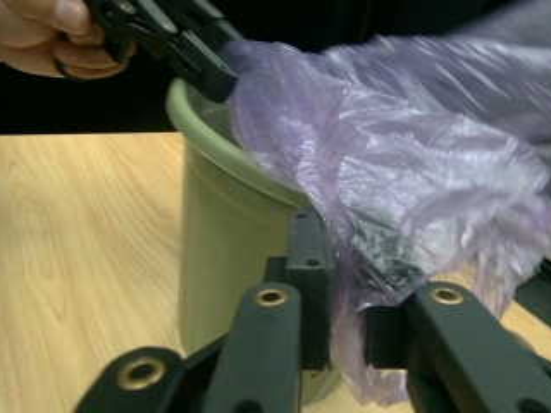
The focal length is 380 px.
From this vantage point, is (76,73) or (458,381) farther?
(76,73)

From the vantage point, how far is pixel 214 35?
0.806ft

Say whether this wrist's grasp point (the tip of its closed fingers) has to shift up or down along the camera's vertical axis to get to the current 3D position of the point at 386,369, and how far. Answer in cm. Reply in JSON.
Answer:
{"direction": "down", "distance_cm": 2.7}

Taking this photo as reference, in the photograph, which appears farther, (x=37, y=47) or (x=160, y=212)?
(x=160, y=212)

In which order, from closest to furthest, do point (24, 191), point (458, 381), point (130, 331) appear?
point (458, 381) → point (130, 331) → point (24, 191)

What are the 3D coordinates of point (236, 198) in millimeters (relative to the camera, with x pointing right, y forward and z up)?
(-19, 188, 4)

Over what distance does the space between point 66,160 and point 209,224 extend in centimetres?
35.7

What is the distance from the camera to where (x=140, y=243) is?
1.285 ft

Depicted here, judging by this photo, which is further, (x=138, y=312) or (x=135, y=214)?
(x=135, y=214)

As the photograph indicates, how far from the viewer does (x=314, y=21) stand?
1467 mm

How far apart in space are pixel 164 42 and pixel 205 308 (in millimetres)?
163

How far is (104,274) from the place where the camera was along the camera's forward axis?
1.139 feet

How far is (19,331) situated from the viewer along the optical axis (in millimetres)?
285

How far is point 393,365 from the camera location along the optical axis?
75 millimetres

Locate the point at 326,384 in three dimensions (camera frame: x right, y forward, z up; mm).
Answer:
(40, 287, -138)

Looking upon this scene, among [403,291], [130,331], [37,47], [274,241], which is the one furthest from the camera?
[130,331]

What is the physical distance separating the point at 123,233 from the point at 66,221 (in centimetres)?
5.6

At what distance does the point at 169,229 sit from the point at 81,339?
0.503 ft

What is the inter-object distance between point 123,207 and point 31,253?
106 mm

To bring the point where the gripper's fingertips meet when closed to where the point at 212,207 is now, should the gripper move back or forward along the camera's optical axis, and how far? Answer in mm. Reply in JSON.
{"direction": "forward", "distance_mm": 93}

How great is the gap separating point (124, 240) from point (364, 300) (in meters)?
0.357

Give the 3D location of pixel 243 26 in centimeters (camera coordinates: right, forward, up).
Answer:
(-11.5, 139.6, 66.7)

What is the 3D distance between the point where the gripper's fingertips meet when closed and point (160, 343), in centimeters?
24.2

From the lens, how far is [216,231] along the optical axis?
0.684 ft

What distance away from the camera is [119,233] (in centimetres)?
39.8

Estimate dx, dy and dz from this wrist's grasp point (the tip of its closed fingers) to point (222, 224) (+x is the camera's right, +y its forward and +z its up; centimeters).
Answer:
(-4.5, 9.1, -0.3)

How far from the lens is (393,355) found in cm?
7.4
